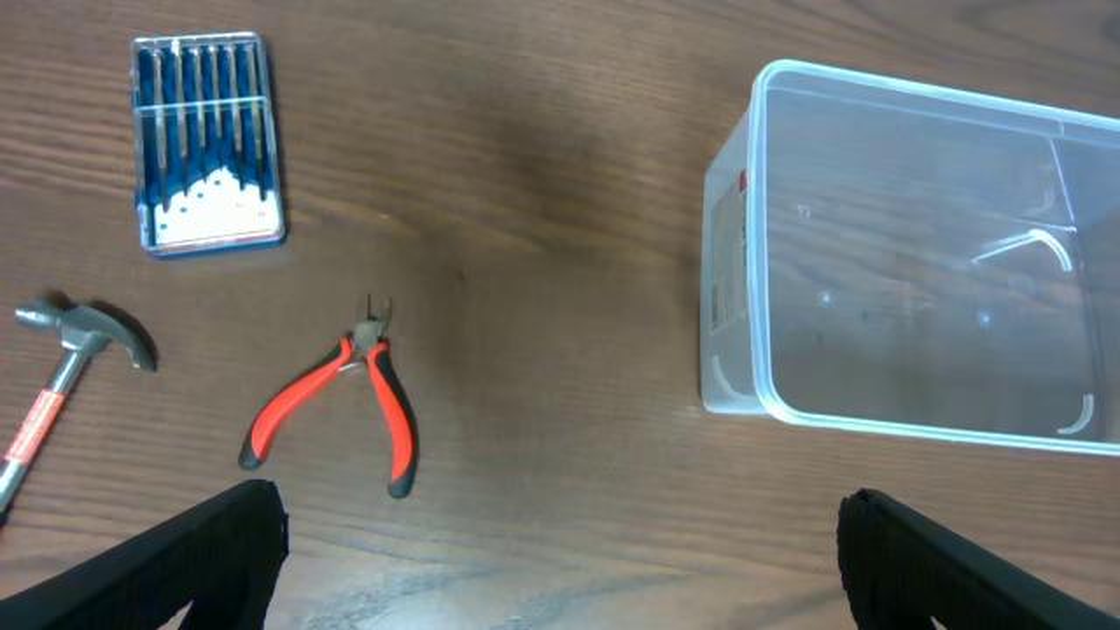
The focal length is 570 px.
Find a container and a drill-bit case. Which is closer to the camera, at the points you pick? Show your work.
Container: at (912, 265), depth ≈ 38.3 cm
Drill-bit case: at (207, 154), depth ≈ 32.3 cm
Depths: 32.3 < 38.3
Closer to the camera: drill-bit case
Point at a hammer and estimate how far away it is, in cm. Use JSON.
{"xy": [88, 329], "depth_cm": 28.6}
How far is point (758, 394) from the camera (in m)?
0.245
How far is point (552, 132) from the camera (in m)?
0.367
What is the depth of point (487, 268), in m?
0.339
